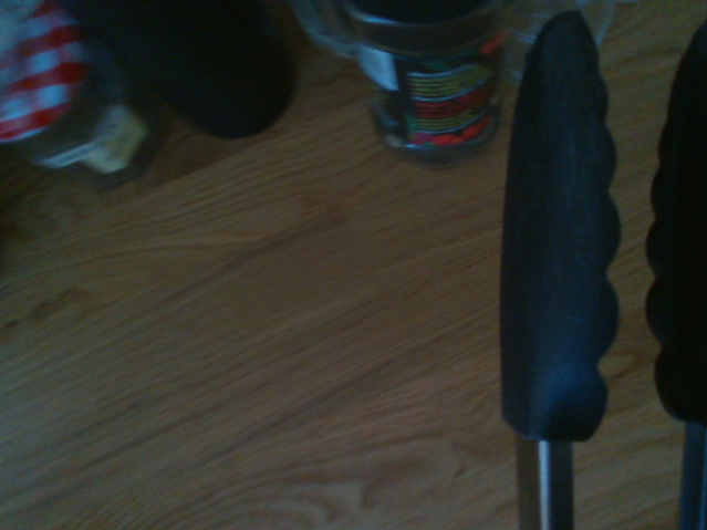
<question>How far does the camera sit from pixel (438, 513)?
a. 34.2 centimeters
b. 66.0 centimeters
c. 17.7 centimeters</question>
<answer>a. 34.2 centimeters</answer>
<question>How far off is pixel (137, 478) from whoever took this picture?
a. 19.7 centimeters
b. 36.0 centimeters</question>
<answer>b. 36.0 centimeters</answer>
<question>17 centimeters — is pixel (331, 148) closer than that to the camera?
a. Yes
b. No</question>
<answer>b. No</answer>
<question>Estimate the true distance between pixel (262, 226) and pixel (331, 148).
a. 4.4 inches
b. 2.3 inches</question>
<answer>b. 2.3 inches</answer>
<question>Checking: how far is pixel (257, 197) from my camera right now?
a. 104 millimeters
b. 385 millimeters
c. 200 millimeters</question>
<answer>b. 385 millimeters</answer>
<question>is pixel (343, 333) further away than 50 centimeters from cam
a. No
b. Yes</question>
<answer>a. No</answer>
